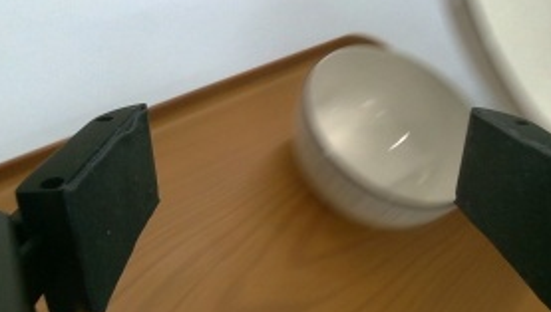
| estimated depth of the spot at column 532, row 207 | 8.6 cm |
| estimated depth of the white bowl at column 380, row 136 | 28.7 cm |
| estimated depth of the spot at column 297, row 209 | 26.9 cm |
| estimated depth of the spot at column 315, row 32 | 38.5 cm |
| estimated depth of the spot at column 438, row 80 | 28.0 cm |
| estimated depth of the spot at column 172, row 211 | 24.4 cm |
